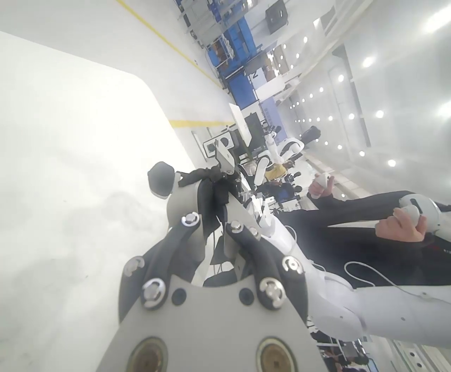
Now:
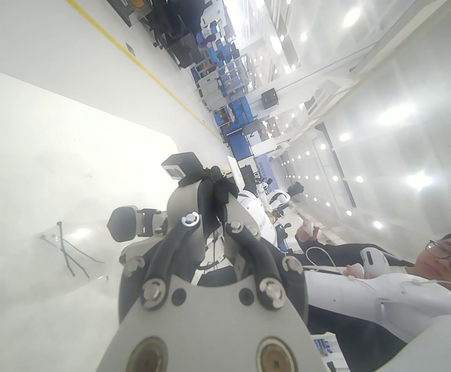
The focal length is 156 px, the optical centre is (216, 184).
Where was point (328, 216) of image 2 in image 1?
[339, 160]
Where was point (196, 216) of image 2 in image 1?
moved
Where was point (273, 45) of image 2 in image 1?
out of view
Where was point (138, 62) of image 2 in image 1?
out of view
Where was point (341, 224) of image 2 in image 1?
[352, 166]
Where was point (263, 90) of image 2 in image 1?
[268, 3]
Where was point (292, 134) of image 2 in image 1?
[303, 66]
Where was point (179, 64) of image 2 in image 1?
out of view
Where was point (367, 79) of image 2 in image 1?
out of view
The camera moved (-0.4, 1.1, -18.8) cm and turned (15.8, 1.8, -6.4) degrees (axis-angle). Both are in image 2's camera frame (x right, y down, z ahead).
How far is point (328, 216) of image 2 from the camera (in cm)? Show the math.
In image 1: (339, 160)
Lens distortion: small
With the camera's turn undone = (339, 160) rotated by (-15.8, -1.8, 6.4) degrees = (332, 217)
Shift in x = 332 − 328 = 4 px, too small to triangulate
Depth by eye ≈ 614.5 cm
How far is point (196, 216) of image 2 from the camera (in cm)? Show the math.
In image 1: it moved, so can't triangulate
Depth by eye ≈ 9.4 cm
